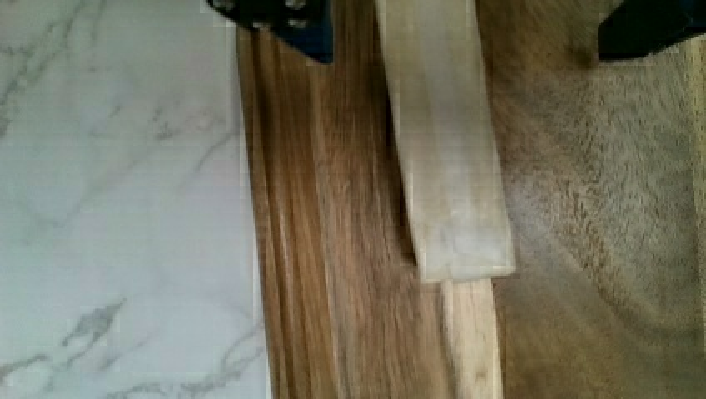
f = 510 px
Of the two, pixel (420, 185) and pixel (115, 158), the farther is pixel (115, 158).
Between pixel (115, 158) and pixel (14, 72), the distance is 7 centimetres.
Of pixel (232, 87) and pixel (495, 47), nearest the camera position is pixel (495, 47).
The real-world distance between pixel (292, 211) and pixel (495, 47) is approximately 10 centimetres.
